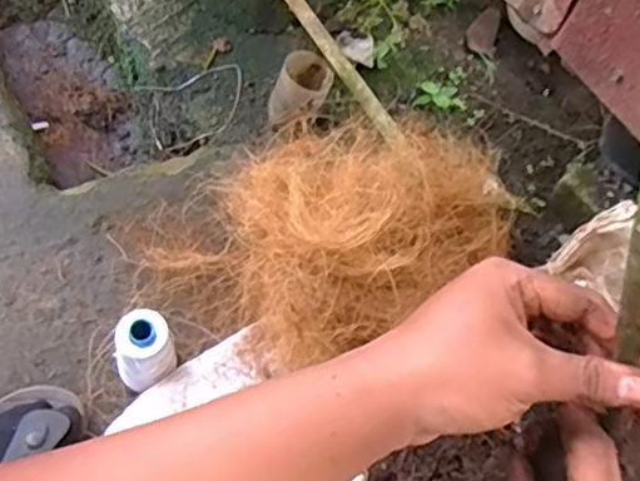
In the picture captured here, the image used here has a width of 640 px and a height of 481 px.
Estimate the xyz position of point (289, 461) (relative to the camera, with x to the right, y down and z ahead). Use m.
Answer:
(-0.014, 0.101, 0.345)

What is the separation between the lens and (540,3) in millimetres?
708

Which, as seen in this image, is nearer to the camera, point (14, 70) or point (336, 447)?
point (336, 447)

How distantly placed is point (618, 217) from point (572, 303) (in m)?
0.473

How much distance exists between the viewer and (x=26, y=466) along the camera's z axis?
330mm

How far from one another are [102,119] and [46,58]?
0.164 metres

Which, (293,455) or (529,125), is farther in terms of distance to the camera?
(529,125)

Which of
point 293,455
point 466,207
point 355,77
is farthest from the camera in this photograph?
point 355,77

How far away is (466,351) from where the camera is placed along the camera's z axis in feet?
1.169

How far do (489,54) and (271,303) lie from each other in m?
0.534

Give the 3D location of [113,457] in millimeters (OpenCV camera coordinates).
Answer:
(-95, 99, 337)

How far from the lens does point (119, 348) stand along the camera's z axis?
2.191ft

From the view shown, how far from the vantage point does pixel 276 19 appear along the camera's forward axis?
0.991 m

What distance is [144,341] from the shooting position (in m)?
0.672

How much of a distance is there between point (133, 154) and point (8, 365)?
395mm

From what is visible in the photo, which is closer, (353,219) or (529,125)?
(353,219)

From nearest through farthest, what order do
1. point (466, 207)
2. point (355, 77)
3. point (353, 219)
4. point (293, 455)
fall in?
1. point (293, 455)
2. point (353, 219)
3. point (466, 207)
4. point (355, 77)

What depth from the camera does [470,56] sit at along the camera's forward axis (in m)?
1.018

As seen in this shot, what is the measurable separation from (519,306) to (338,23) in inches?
27.97

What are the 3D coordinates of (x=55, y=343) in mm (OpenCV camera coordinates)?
(-279, 109, 761)

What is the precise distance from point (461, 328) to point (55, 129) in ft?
2.759

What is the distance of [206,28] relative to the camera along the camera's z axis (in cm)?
98.9

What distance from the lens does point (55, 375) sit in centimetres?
74.7
